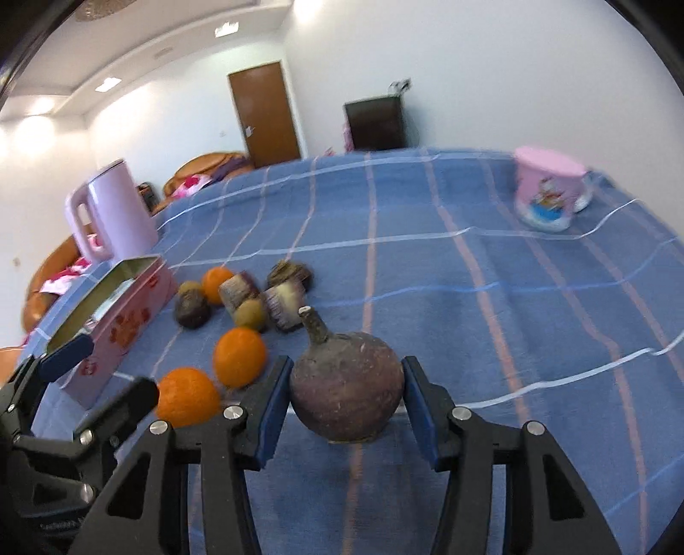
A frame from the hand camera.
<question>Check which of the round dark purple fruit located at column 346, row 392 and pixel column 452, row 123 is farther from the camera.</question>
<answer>Farther: pixel column 452, row 123</answer>
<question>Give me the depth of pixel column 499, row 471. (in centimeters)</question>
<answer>It's 9 cm away.</answer>
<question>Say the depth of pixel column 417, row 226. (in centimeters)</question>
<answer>Approximately 28 cm.</answer>
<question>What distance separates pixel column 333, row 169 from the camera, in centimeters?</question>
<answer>Somewhere near 37 cm.</answer>
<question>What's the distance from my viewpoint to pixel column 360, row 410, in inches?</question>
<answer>Depth: 3 in.</answer>
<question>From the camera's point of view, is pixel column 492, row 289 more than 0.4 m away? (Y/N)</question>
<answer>N</answer>
